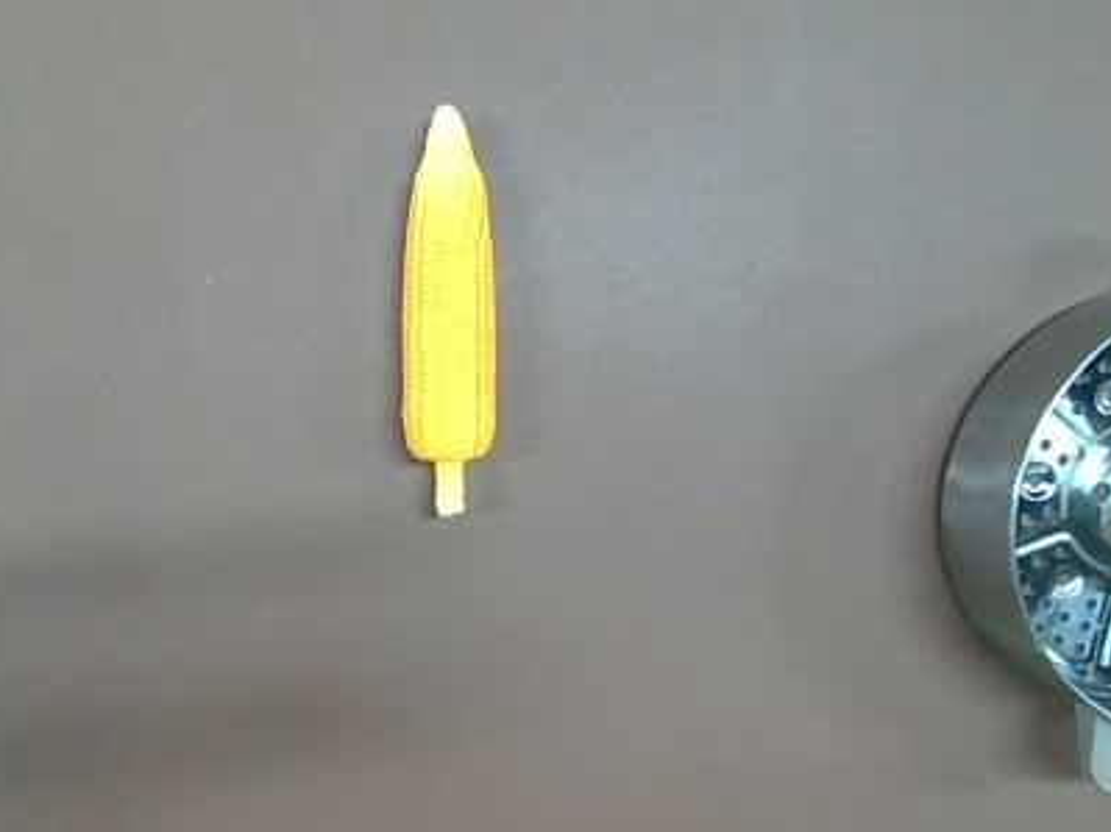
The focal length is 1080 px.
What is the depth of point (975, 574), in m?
0.578
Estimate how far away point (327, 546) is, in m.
0.616
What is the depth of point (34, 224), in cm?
58.2
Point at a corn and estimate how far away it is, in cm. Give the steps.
Location: (449, 274)
Opposite edges: (448, 107), (448, 513)
Apparent size = 513 − 107 = 406 px
Physical size ≈ 20.9 cm
Distance = focal length × physical size / apparent size = 1080 × 20.9 / 406 = 55.6 cm
